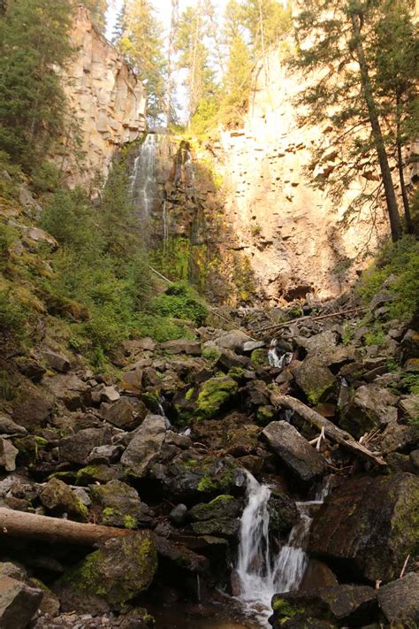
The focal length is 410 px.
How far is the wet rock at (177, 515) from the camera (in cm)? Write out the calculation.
Edges: (179, 503), (179, 524)
Physical span ~ 29.5 cm
Span in pixels = 524 - 503 = 21 px
Distance = focal length * physical span / span in pixels = 410 * 29.5 / 21 = 576.0 cm
